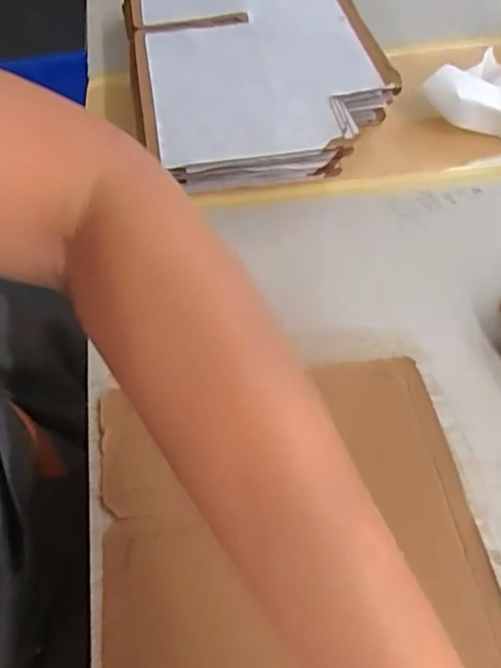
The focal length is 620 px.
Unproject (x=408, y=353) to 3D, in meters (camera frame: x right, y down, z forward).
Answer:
(0.096, 0.011, 0.391)

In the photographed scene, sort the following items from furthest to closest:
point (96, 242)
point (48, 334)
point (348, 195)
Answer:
point (48, 334) → point (348, 195) → point (96, 242)

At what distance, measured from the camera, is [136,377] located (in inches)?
9.75

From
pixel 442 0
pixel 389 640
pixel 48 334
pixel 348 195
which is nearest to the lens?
pixel 389 640

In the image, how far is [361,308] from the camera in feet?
1.365

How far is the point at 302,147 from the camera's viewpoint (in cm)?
41.9

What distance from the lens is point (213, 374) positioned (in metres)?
0.220

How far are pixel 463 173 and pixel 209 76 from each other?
208 millimetres

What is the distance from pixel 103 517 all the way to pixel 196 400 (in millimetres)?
144

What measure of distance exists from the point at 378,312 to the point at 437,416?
0.077m

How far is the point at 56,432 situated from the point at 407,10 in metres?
0.738

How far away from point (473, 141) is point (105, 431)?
1.163 feet

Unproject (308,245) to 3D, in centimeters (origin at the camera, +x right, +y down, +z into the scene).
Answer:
(4.0, -6.3, 43.8)

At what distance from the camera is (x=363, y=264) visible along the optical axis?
435 millimetres

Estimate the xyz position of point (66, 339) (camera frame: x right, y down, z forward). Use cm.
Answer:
(-15.4, 0.4, 51.7)

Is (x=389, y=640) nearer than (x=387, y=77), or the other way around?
(x=389, y=640)

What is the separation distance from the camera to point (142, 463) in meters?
0.347

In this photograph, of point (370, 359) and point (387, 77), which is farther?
point (387, 77)

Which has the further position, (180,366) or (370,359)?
(370,359)

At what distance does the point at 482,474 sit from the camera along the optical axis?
1.167 feet

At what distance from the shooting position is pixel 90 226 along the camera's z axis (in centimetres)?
22.9

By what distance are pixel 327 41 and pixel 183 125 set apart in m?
0.151

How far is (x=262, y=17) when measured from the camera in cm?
50.3
